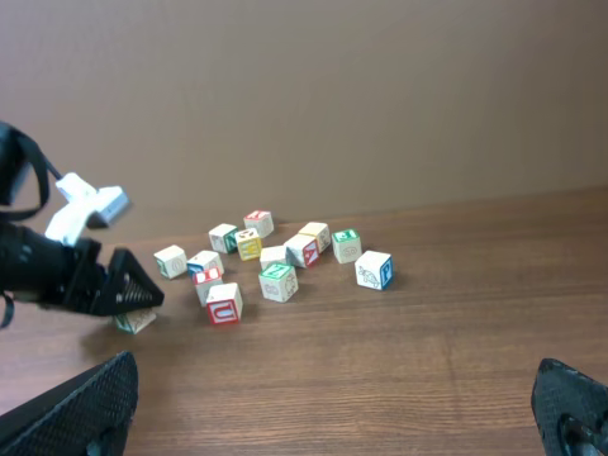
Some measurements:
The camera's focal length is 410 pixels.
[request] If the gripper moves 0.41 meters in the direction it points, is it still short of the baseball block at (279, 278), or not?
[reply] no
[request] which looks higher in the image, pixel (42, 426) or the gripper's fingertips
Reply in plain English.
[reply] In the image, the gripper's fingertips appear higher than pixel (42, 426).
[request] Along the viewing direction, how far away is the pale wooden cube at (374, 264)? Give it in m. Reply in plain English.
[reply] Approximately 0.444 meters.
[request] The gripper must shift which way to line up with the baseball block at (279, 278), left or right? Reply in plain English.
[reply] Pretty sure it's left.
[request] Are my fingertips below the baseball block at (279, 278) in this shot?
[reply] Yes.
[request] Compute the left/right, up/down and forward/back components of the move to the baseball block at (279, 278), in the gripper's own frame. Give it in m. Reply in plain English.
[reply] The fingertips will meet the baseball block at (279, 278) after a gripper-frame move of 0.063 meters to the left, 0.164 meters down and 0.310 meters forward.
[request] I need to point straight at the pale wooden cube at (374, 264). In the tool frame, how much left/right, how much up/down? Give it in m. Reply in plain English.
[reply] Go 0.040 meters to the right and 0.150 meters down.
